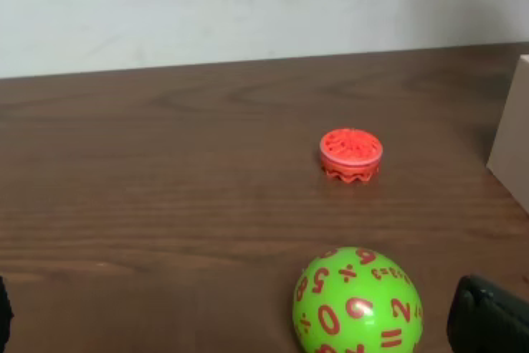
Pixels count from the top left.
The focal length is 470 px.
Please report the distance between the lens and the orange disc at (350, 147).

Approximately 39.2cm.

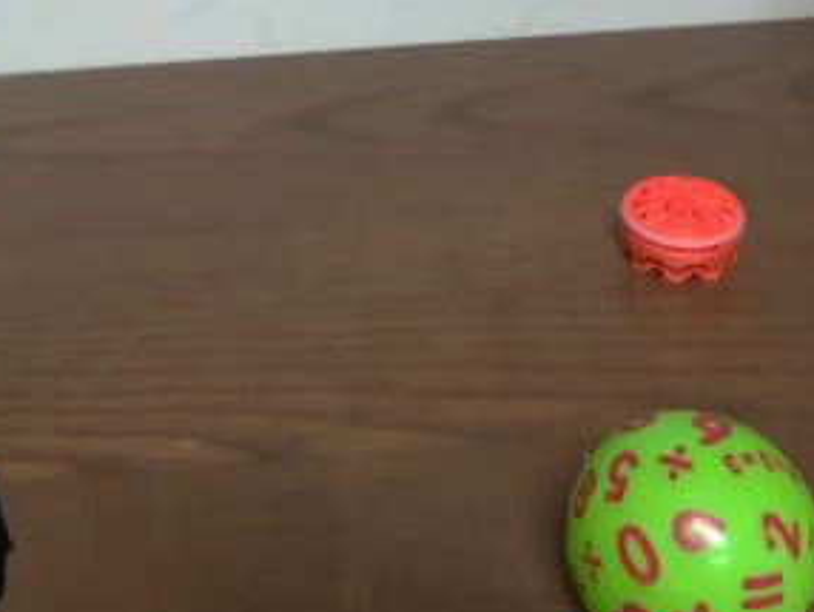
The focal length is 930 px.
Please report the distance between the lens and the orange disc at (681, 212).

Approximately 39.1cm.

